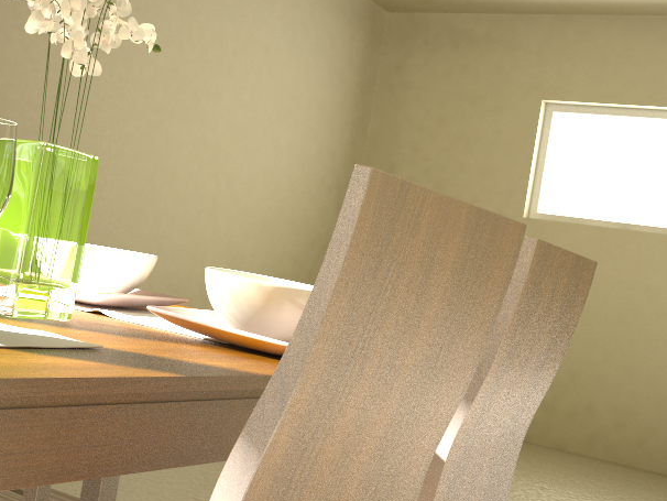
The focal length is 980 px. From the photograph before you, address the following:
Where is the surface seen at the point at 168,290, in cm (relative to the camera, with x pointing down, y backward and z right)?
(23, -583, -97)

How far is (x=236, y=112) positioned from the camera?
6144mm

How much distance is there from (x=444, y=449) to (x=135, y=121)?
4404mm

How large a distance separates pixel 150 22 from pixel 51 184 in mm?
4214

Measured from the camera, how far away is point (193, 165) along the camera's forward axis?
5868mm

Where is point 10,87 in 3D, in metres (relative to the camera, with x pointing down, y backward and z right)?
(-0.77, -4.69, -1.53)

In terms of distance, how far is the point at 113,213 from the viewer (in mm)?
5374

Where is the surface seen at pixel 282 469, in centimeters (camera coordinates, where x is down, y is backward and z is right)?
(19, -85, -4)

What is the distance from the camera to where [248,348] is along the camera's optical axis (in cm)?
148

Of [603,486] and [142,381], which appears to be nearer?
[142,381]

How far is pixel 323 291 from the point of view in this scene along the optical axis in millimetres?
800

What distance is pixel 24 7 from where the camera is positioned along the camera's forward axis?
4.70 m

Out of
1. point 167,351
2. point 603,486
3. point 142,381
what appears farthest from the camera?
point 603,486

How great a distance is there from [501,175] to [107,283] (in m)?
5.41

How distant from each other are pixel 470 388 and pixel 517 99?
5.88 meters

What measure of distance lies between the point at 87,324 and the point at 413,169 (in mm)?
5947

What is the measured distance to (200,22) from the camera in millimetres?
5761

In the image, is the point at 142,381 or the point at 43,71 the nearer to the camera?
the point at 142,381

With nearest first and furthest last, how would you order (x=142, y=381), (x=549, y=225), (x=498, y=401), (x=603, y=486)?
(x=142, y=381), (x=498, y=401), (x=603, y=486), (x=549, y=225)

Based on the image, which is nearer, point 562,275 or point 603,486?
point 562,275

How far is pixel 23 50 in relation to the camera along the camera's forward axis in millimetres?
4730

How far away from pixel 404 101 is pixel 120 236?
2.81m

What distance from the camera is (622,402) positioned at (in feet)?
20.7
